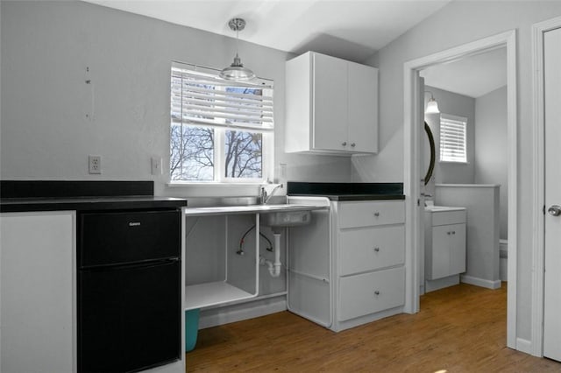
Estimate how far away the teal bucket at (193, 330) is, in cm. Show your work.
Opposite edges: (192, 309), (191, 351)
Physical size ≈ 26.2 cm
Apparent size = √((192 − 191)² + (351 − 309)²) = 42 px
Focal length ≈ 400 px
Depth = focal length × physical size ÷ apparent size = 400 × 26.2 ÷ 42 = 249.5 cm
